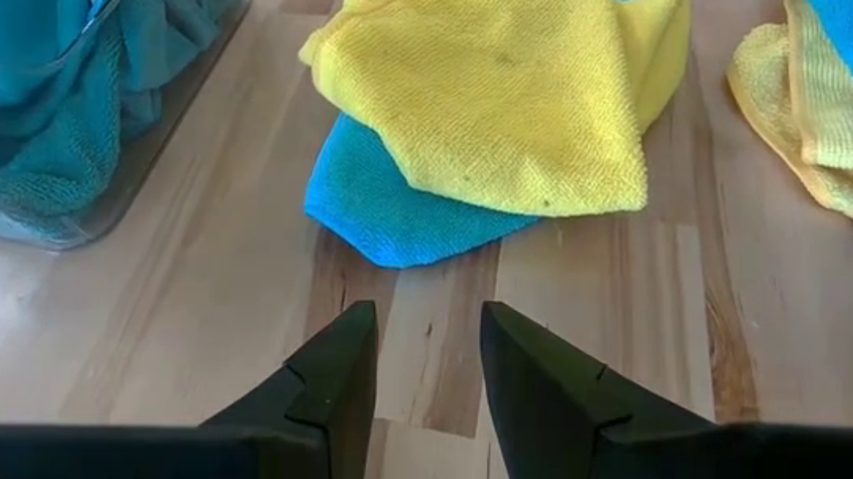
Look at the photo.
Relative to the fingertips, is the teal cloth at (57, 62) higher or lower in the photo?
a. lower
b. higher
b. higher

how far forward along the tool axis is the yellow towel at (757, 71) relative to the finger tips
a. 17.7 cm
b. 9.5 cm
a. 17.7 cm

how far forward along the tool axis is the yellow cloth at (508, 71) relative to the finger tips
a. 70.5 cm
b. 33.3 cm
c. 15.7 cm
c. 15.7 cm

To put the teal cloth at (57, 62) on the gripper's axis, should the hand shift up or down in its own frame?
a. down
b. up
b. up

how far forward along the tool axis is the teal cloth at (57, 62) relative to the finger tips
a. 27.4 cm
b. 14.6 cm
b. 14.6 cm

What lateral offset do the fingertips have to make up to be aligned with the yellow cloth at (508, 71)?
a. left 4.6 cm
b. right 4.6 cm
b. right 4.6 cm

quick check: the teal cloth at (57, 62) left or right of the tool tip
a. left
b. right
a. left

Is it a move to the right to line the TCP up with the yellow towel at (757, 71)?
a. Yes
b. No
a. Yes

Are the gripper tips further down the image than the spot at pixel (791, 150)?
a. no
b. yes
b. yes

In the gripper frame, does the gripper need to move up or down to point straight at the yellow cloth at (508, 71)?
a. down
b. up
b. up

